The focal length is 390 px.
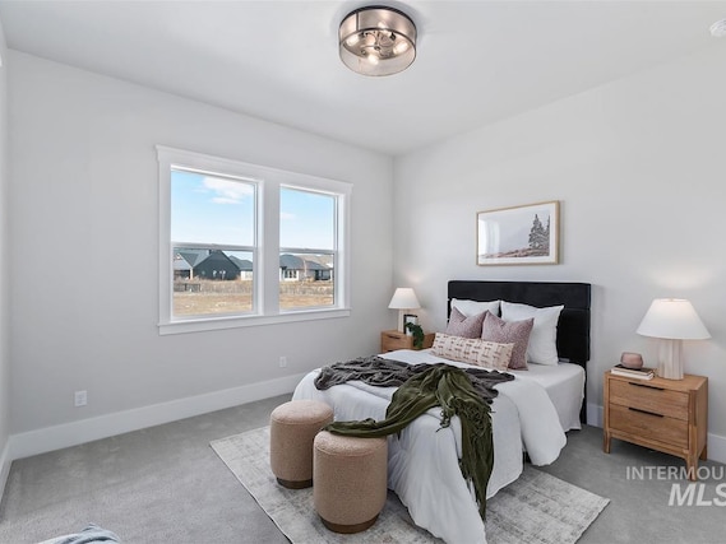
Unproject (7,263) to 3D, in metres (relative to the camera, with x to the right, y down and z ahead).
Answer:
(-2.42, -0.06, 2.73)

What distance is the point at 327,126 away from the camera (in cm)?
417

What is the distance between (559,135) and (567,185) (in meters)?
0.46

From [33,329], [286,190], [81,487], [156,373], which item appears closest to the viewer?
[81,487]

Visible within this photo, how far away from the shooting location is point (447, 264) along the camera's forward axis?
4.49 metres

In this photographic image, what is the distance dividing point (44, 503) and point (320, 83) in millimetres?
3344

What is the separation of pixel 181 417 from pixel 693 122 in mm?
4689

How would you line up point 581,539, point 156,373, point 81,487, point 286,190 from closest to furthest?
1. point 581,539
2. point 81,487
3. point 156,373
4. point 286,190

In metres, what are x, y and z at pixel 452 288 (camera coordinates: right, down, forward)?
(0.99, 0.18, 4.27)

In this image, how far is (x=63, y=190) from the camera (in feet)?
9.81

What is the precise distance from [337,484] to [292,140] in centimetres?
345

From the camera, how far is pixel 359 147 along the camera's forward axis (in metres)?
4.82

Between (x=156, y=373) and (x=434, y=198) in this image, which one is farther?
(x=434, y=198)

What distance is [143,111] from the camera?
3337 mm

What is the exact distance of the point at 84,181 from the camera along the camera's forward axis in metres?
3.08

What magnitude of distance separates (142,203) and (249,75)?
1.39 meters

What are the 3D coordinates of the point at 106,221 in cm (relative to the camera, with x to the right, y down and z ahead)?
(-204, -41, 317)

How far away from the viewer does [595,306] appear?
3.24m

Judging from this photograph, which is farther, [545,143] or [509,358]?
[545,143]

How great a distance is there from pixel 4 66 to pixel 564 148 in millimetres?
4265

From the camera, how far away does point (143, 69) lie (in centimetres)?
306

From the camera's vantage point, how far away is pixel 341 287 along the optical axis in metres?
4.73

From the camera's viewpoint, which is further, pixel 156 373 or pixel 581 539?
pixel 156 373
